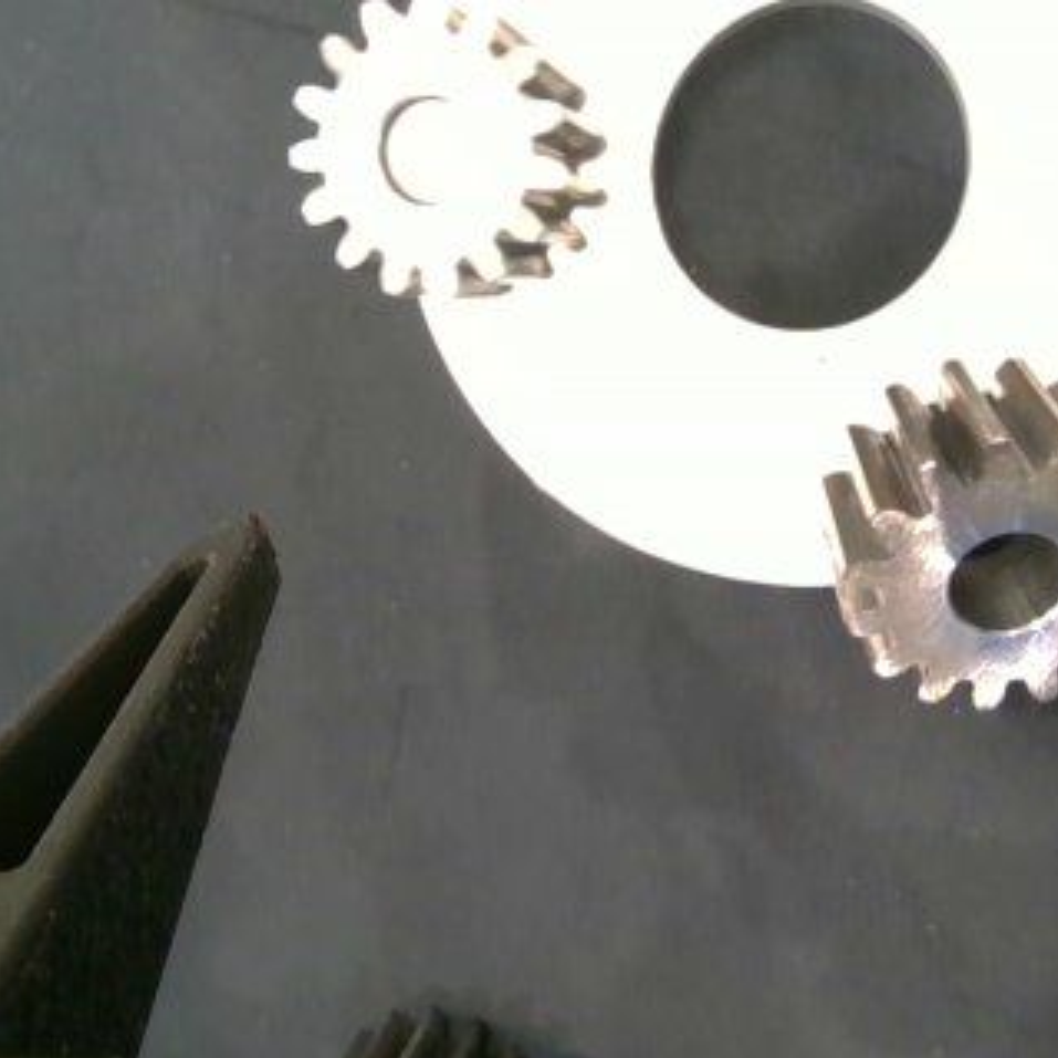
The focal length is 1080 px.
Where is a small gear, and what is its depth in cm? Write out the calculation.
Position in the image: (452, 147)
Edges: (293, 147), (601, 147)
Size in pixels = 601 - 293 = 308 px
Real size: about 4.7 cm
Distance = focal length * real size / size in pixels = 1080 * 4.7 / 308 = 16.5 cm
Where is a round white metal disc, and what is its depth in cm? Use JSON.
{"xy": [664, 409], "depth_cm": 18.6}
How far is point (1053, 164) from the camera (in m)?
0.165
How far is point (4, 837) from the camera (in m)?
0.082
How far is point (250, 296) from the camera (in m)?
0.206
